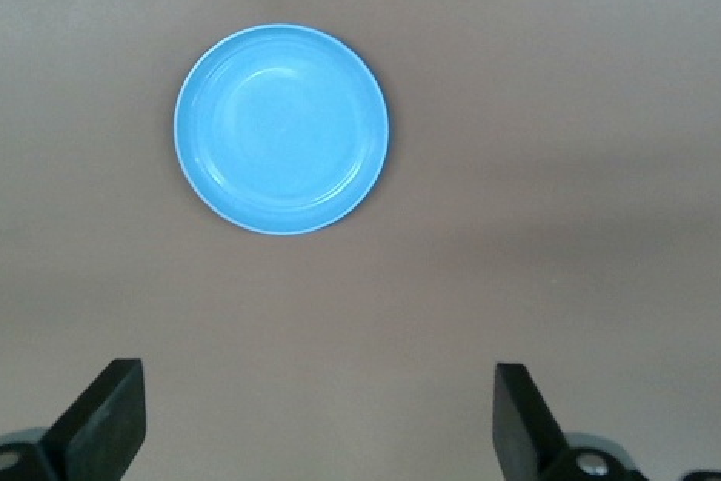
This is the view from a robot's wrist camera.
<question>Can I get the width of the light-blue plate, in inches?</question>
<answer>7.9 inches</answer>
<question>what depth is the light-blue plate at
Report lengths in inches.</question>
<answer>22.5 inches</answer>
